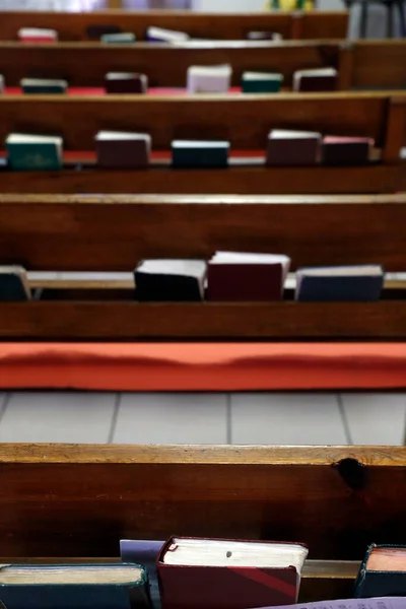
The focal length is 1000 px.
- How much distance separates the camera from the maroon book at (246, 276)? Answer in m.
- around 1.684 metres
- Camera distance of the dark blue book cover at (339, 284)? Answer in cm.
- around 169.7 centimetres
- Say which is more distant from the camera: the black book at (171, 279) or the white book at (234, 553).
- the black book
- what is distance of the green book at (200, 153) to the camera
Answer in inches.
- around 81.9 inches
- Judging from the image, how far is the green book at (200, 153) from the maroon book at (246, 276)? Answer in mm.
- around 484 millimetres
